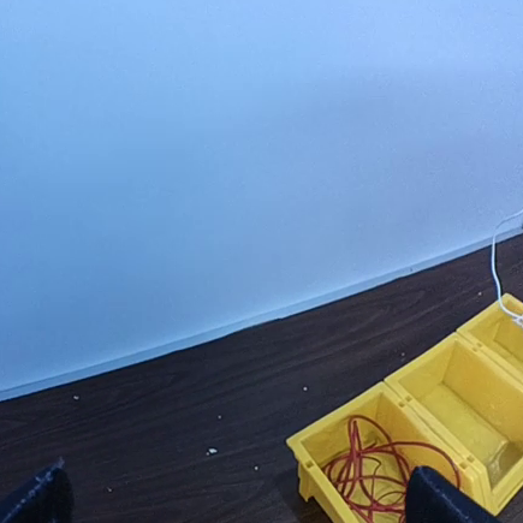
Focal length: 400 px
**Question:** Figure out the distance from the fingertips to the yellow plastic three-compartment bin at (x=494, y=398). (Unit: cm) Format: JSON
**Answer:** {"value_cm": 41.4}

